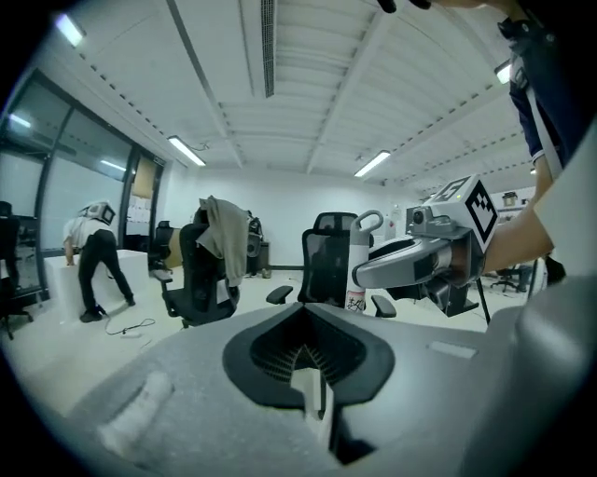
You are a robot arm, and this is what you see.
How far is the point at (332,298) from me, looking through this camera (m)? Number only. 0.93
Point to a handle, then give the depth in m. (358,244), 0.14 m
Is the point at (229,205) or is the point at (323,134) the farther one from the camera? point at (323,134)
